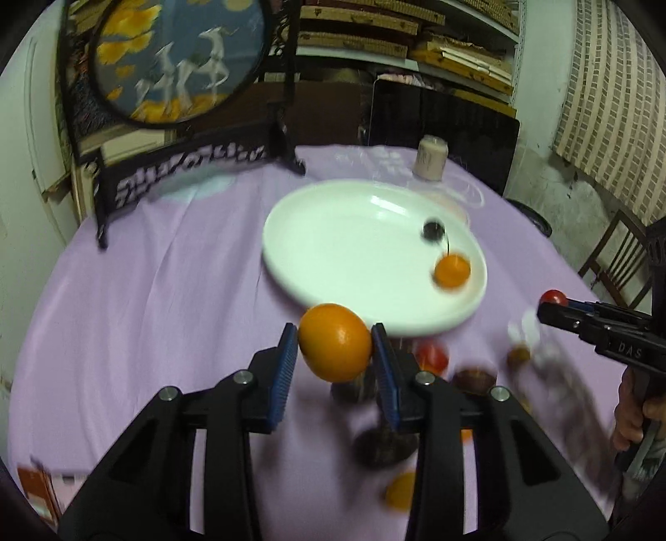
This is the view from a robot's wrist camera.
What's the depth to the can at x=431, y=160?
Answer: Its depth is about 18.3in.
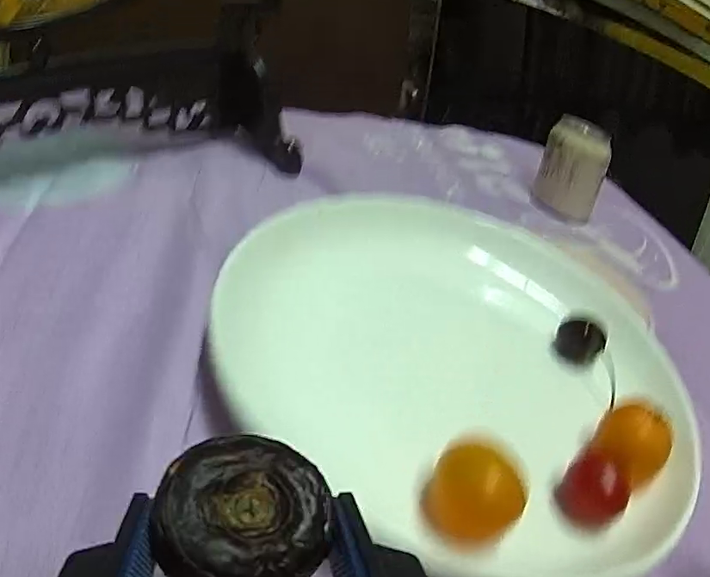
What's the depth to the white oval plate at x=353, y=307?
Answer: Its depth is about 11.2in.
